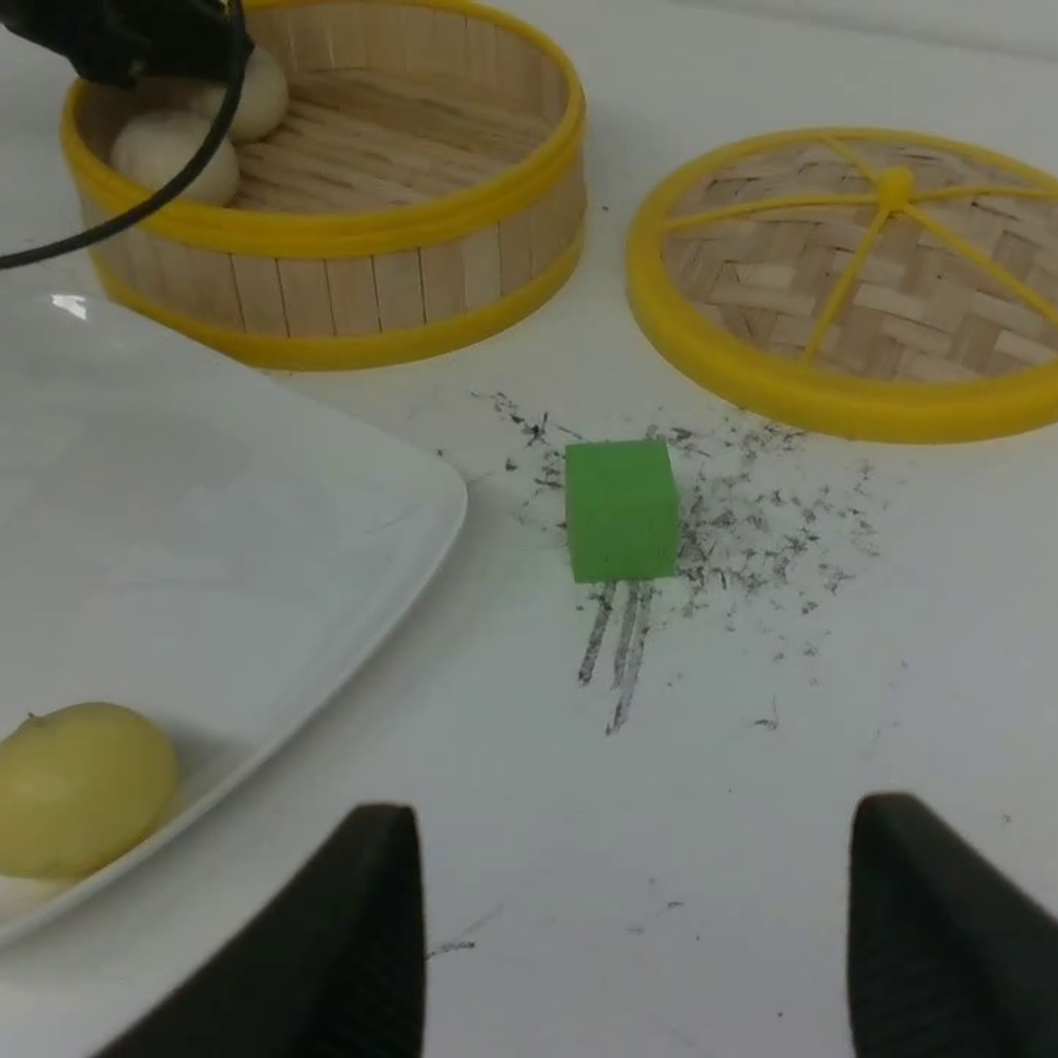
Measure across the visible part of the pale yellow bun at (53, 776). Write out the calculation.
Physical span ≈ 4.2 cm
Opposite edges: (16, 731), (121, 857)
Span in pixels = √((121 - 16)² + (857 - 731)²) = 164 px
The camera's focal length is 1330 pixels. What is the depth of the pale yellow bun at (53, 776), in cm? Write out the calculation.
Distance from the camera = focal length · physical span / span in pixels = 1330 · 4.2 / 164 = 34.1 cm
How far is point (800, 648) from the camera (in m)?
0.434
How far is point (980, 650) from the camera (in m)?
0.434
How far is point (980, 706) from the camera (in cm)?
41.7
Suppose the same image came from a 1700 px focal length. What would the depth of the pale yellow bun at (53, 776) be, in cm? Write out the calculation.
Distance from the camera = focal length · physical span / span in pixels = 1700 · 4.2 / 164 = 43.5 cm
